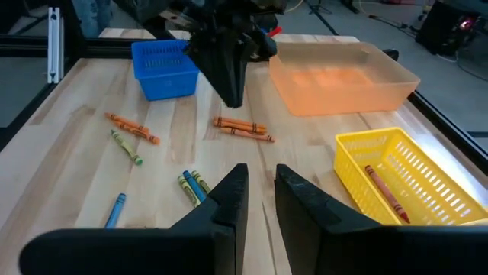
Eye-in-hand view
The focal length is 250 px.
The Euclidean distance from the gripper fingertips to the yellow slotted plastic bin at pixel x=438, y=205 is 0.317 m.
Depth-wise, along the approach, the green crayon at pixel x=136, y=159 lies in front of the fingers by 0.223 m.
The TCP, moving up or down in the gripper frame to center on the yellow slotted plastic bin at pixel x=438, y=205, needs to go 0.133 m down.
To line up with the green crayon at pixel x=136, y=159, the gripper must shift left.
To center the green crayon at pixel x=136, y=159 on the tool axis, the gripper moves 0.162 m left and 0.099 m down.
